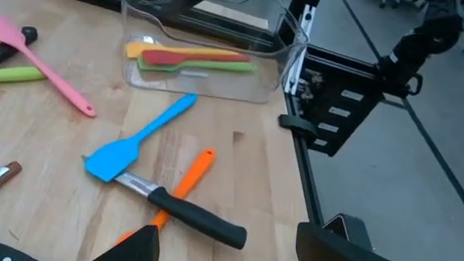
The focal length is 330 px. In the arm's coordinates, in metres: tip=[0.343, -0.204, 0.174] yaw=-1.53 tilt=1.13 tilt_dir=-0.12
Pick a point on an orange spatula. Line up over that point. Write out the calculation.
Orange spatula: pixel (191, 176)
Spot straight below the gripper: below the picture
Error right in the picture ≈ 0.038 m
Error up in the picture ≈ 0.183 m
Picture right, in the arm's axes = (cos(yaw), sin(yaw)) = (cos(-1.53), sin(-1.53)) = (0.041, -0.999)
Picture up, in the arm's axes = (-sin(yaw), cos(yaw)) = (0.999, 0.041)
Move = error right × picture right + error up × picture up = 0.038 × (0.041, -0.999) + 0.183 × (0.999, 0.041) = (0.184, -0.030) m
Target = tip + move = (0.343, -0.204) + (0.184, -0.030) = (0.527, -0.234) m
Length of the move = √(0.184² + (-0.030)²) = 0.186 m
Lined up to begin with (within 0.02 m)? 0.186 ≥ 0.02, so no
